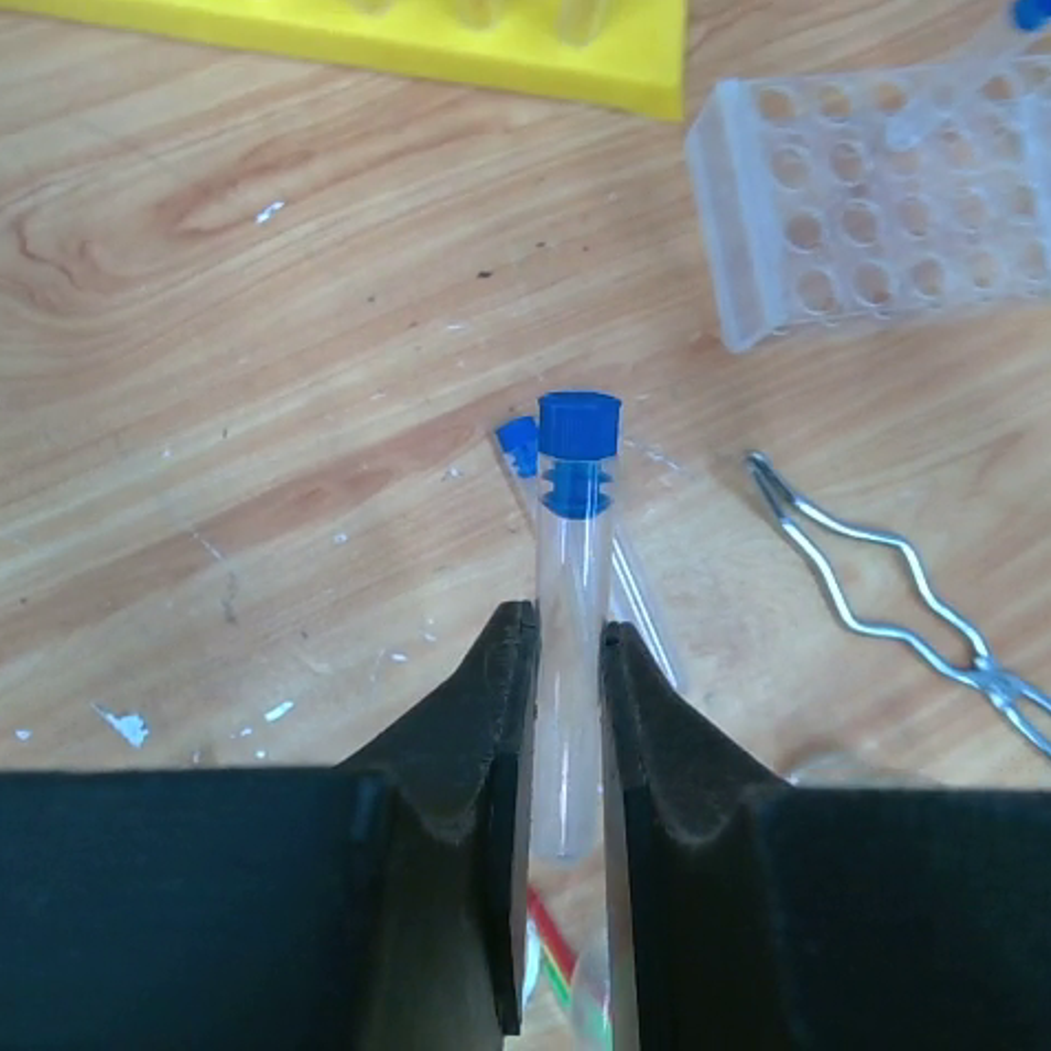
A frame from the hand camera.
<question>i need the depth for the yellow holed tube rack
Reply in plain English.</question>
<answer>Measured from the camera, the yellow holed tube rack is 272 mm away.</answer>
<question>Judging by the image, how wide do you think the blue cap at 578,417 is? Reply in plain English.</question>
<answer>Measured across, the blue cap at 578,417 comes to 12 mm.</answer>
<question>Estimate how far from the lens the blue cap at 578,417 is. Reply in plain English.</question>
<answer>Measured from the camera, the blue cap at 578,417 is 132 mm away.</answer>
